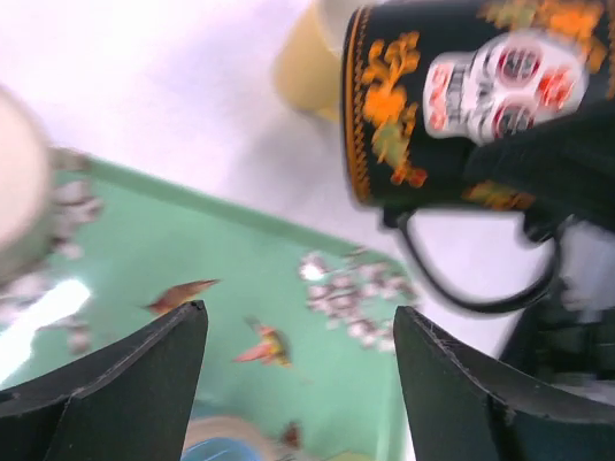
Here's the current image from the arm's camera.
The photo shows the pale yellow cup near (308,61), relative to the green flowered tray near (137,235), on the right.
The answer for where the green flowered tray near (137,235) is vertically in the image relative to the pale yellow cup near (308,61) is down.
